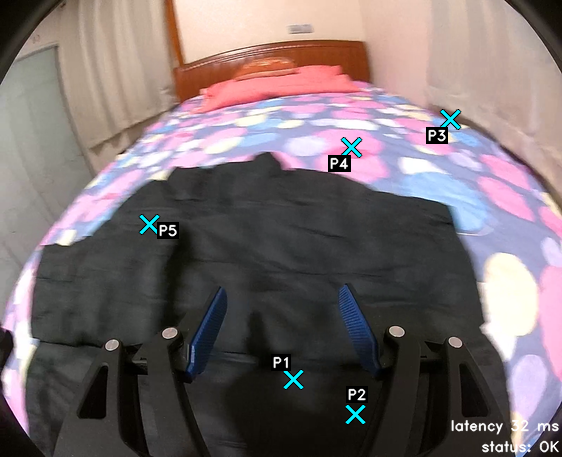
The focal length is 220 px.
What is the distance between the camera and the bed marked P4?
About 0.371 metres.
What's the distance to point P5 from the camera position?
About 0.242 metres.
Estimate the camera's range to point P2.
About 0.092 metres.
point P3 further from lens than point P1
Yep.
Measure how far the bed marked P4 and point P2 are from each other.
About 0.401 metres.
